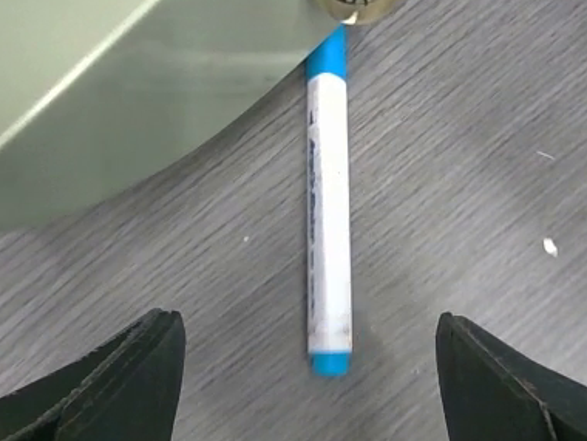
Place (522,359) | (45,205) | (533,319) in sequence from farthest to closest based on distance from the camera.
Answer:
(533,319) > (45,205) > (522,359)

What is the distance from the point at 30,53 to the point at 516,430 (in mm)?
159

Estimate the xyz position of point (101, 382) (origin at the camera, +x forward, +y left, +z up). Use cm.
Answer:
(9.9, 3.1, -2.6)

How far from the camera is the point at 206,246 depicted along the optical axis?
0.643 ft

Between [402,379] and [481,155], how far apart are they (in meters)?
0.076

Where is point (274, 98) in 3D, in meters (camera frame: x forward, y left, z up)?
(0.204, 0.006, 0.040)

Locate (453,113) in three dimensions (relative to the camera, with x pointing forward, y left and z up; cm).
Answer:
(19.7, -5.2, 3.5)

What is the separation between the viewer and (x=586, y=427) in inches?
2.98

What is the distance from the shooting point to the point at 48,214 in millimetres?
134

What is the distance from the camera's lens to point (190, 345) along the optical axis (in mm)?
190

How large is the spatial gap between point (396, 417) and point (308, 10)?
0.390 ft

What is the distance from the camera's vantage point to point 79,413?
0.087m

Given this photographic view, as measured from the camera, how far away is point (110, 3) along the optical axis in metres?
0.186

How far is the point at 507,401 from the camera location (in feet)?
0.305

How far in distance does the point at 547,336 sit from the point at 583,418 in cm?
10.9

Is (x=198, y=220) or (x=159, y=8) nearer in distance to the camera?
(x=159, y=8)

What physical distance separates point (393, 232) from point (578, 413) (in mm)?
112

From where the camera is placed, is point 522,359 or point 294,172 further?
point 294,172

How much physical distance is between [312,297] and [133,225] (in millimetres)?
63

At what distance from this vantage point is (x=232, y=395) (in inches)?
7.33

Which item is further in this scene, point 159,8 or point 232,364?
point 232,364

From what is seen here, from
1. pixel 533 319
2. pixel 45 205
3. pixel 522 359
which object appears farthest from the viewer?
pixel 533 319

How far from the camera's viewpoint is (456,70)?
7.88 inches
